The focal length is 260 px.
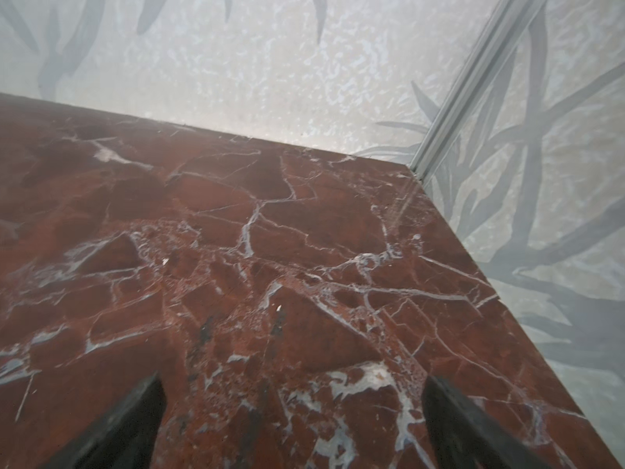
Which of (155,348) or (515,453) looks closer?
(515,453)

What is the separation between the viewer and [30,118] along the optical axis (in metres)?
0.288

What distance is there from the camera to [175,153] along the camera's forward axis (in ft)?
1.038

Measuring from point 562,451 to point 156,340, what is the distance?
0.970 feet

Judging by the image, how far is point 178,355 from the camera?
168 millimetres

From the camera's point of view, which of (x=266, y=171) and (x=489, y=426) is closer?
(x=489, y=426)

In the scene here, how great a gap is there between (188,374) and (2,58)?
468 mm

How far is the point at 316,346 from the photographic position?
7.93 inches

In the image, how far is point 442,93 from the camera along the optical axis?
1.480ft

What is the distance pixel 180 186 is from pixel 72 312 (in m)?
0.152

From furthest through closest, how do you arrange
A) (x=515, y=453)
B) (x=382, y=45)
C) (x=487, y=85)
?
(x=487, y=85) > (x=382, y=45) > (x=515, y=453)

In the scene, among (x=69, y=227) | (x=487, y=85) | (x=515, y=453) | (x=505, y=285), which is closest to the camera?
(x=515, y=453)

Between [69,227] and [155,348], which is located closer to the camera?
[155,348]

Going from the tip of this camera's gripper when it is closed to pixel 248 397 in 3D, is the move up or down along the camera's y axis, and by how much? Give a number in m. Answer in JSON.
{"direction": "down", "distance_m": 0.046}

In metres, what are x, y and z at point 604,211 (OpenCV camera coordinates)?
(0.288, -0.021, 0.288)

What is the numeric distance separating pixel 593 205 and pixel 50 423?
47.2 cm

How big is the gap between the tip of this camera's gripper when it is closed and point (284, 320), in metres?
0.116

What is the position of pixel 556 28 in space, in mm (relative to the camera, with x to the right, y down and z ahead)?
(289, -231, 343)

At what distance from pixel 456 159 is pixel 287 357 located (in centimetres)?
42.6

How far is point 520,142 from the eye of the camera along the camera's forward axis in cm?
37.0

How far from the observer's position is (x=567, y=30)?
332 mm

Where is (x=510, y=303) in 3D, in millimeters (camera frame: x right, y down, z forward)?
(251, 82, 360)

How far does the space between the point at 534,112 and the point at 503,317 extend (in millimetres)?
249

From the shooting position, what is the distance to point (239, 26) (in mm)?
344

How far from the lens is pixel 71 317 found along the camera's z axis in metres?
0.163

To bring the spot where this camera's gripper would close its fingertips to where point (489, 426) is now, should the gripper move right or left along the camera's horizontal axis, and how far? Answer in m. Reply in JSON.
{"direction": "right", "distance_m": 0.054}

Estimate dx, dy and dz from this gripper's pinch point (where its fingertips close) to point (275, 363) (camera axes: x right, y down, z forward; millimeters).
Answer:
(-18, 34, 90)
